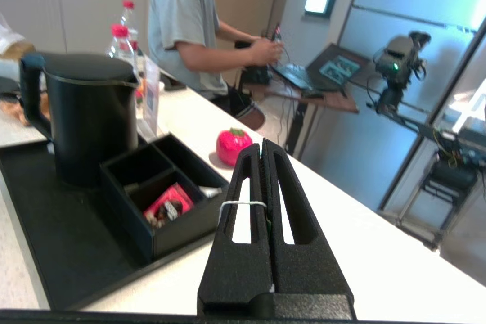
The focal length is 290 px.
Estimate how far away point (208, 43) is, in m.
1.17
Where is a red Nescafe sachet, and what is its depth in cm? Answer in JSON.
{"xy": [169, 208], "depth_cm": 39.5}
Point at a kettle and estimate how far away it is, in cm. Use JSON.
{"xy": [84, 112], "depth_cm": 40.0}
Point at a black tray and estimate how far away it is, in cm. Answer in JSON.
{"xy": [61, 252], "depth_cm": 36.4}
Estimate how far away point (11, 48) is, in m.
0.74
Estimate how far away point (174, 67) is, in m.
1.21
